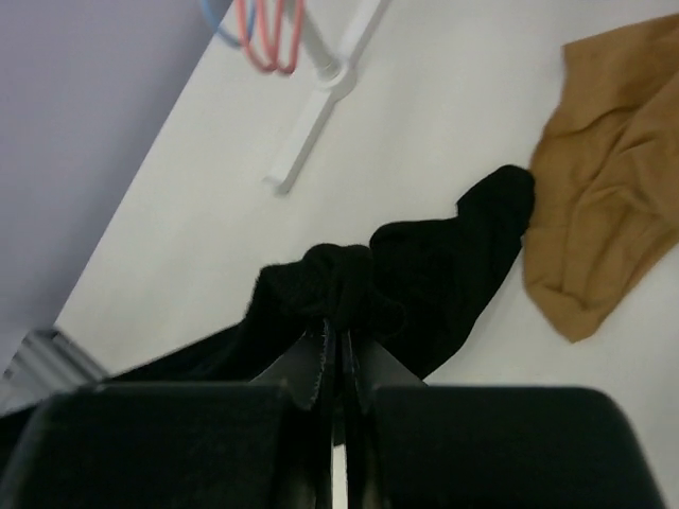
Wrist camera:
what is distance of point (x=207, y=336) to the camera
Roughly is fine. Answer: 544mm
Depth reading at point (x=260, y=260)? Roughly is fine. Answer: 547mm
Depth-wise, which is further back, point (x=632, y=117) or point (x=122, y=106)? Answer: point (x=122, y=106)
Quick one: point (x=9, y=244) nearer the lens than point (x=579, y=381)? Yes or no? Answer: no
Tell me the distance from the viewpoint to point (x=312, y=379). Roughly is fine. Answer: 82mm
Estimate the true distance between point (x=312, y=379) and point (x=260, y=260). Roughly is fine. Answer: 476mm
